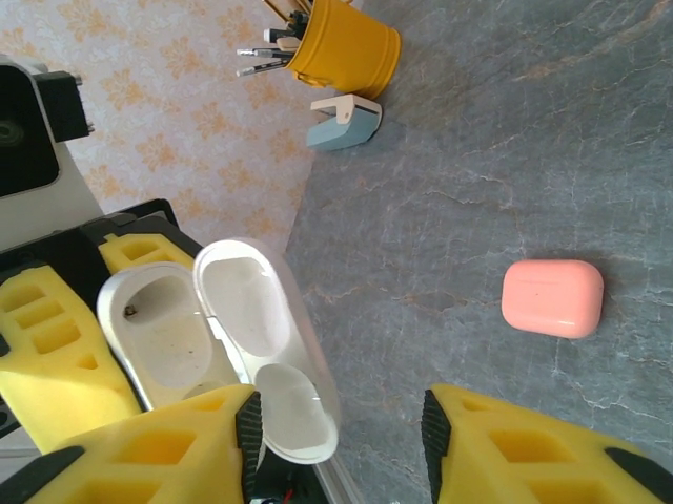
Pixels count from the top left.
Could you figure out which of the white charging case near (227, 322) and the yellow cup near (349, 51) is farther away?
Probably the yellow cup.
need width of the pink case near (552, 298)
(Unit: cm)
I'd say 5.6 cm.
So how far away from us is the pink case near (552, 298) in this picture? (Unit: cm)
The pink case near (552, 298) sits about 23.4 cm away.
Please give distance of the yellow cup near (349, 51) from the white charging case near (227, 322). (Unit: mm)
roughly 425 mm
